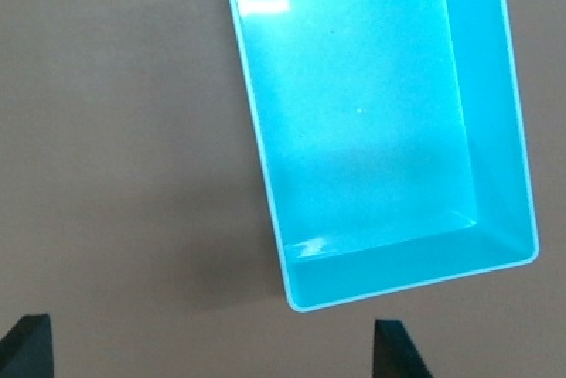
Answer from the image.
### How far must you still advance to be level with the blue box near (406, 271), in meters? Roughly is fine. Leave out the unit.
0.35

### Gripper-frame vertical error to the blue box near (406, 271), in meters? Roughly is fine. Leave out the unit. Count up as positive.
-0.12

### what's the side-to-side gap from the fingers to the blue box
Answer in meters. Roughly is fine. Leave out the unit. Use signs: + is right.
0.16

